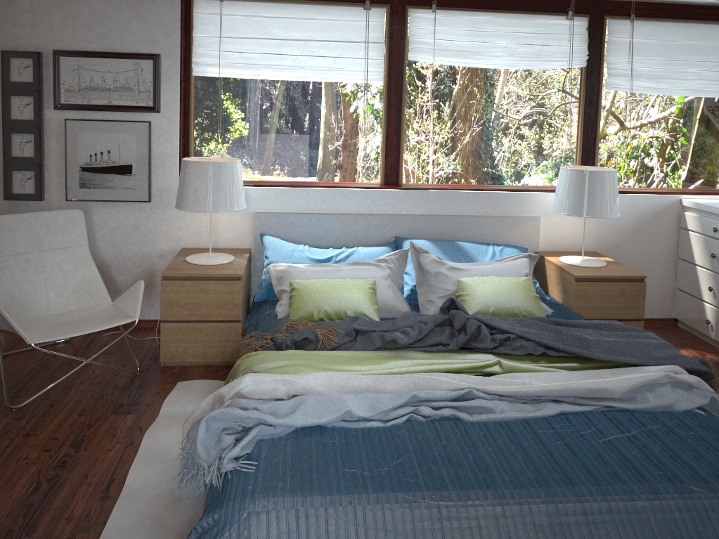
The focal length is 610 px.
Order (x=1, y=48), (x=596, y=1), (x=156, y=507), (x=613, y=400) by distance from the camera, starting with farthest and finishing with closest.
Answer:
1. (x=596, y=1)
2. (x=1, y=48)
3. (x=613, y=400)
4. (x=156, y=507)

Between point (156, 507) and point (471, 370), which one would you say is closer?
point (156, 507)

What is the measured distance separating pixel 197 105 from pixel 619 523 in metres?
3.15

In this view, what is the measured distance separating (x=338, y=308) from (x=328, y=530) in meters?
1.46

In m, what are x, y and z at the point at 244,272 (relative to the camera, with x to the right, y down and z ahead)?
(-0.64, 0.01, 3.45)

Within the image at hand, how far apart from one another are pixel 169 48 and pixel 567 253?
2.87 metres

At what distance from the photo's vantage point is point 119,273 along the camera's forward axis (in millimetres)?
3911

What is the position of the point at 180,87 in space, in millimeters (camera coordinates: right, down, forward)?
(-1109, -1117, 3668)

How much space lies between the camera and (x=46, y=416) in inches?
114

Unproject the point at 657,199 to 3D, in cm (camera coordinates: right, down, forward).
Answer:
(202, -48, 415)

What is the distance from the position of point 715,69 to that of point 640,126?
0.64 meters

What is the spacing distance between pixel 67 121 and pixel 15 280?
39.5 inches

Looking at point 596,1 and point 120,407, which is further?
point 596,1

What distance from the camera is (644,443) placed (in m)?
2.25

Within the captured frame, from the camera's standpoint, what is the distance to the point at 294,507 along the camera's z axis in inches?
73.3

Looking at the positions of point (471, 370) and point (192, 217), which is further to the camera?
point (192, 217)

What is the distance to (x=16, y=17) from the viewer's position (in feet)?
11.3

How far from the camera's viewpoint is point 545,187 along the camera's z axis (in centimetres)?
417

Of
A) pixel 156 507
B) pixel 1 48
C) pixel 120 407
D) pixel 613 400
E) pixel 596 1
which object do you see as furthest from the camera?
pixel 596 1

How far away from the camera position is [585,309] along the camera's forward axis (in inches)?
142

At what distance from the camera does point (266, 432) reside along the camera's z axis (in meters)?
2.15

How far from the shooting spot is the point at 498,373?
2664 mm

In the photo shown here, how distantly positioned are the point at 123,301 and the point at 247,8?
191cm
